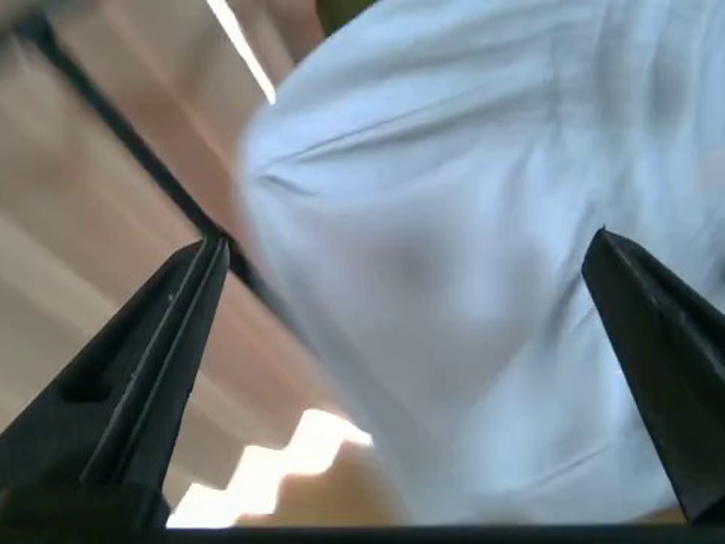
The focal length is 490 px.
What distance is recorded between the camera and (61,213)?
612mm

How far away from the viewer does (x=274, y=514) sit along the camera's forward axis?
1.219 metres

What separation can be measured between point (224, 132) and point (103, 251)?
233 mm

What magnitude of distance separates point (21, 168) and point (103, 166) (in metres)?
0.083

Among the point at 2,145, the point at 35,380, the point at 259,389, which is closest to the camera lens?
the point at 2,145

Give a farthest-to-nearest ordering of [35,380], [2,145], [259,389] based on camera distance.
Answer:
1. [259,389]
2. [35,380]
3. [2,145]

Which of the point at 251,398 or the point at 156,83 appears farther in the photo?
the point at 251,398

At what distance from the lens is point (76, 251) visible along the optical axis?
0.647 m

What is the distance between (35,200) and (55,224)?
0.039m

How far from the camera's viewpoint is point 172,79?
564mm

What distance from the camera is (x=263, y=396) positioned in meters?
1.043

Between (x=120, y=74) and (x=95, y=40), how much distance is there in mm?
41

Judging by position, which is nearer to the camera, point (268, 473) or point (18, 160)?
point (18, 160)

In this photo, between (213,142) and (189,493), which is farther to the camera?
(189,493)

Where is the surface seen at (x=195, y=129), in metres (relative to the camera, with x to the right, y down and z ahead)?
(-0.206, -0.177, 0.612)

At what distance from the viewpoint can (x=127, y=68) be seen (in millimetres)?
547

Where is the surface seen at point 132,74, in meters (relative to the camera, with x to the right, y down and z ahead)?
(-0.258, -0.221, 0.553)

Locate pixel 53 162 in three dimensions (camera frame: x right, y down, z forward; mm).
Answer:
(-357, -127, 570)

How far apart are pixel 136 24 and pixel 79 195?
0.216 metres

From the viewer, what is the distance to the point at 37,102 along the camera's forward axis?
527mm

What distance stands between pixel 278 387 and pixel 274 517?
15.57 inches

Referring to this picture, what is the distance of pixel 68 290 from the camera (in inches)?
26.52

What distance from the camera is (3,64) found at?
495mm
